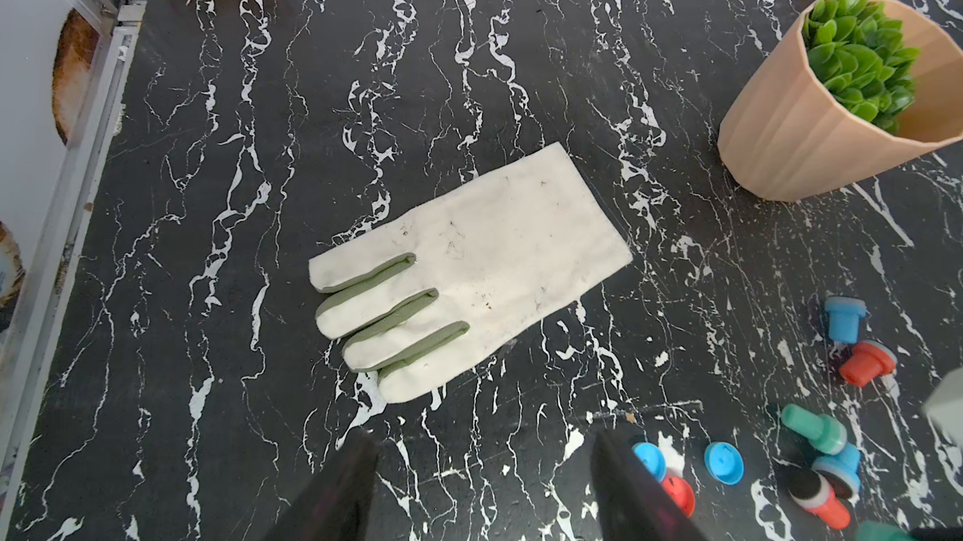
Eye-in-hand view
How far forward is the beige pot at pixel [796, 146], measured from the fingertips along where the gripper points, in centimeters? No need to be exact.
~24cm

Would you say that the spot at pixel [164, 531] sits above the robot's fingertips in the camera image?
no

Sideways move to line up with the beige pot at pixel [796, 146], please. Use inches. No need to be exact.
right 10in

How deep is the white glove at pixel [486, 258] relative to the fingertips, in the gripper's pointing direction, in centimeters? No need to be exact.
~22cm

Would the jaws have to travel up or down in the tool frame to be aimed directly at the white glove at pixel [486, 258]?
down

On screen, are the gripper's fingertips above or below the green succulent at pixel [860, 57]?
below

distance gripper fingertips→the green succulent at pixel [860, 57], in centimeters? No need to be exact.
~37cm

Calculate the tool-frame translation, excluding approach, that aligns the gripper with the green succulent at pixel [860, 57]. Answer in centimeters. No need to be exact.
right 27cm, up 7cm

